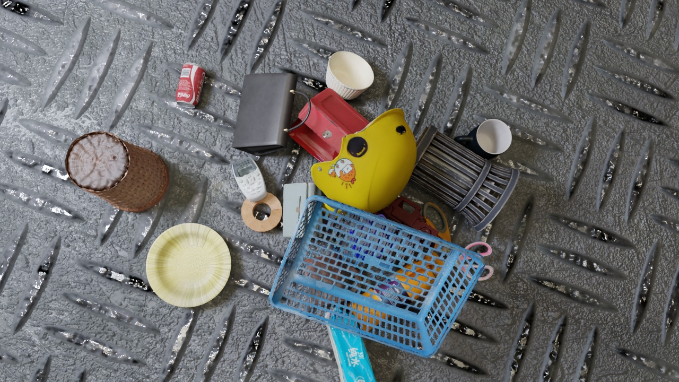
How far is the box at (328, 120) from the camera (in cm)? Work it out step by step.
Endpoints: (347, 102), (305, 150)
Real size ≈ 14.5 cm
Size in the image = √((347 - 305)² + (150 - 102)²) = 64 px
Focal length ≈ 490 px
Depth = focal length · real size / size in the image = 490 · 14.5 / 64 = 111.0 cm
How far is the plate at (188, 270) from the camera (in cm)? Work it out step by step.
Endpoints: (145, 265), (231, 265)
Real size ≈ 19.4 cm
Size in the image = 231 - 145 = 86 px
Depth = focal length · real size / size in the image = 490 · 19.4 / 86 = 110.5 cm
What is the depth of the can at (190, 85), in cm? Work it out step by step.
Endpoints: (195, 63), (185, 107)
Real size ≈ 10.7 cm
Size in the image = √((195 - 185)² + (107 - 63)²) = 45 px
Depth = focal length · real size / size in the image = 490 · 10.7 / 45 = 116.5 cm
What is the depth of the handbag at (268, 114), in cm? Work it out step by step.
Endpoints: (274, 73), (258, 155)
Real size ≈ 18.6 cm
Size in the image = √((274 - 258)² + (155 - 73)²) = 84 px
Depth = focal length · real size / size in the image = 490 · 18.6 / 84 = 108.5 cm
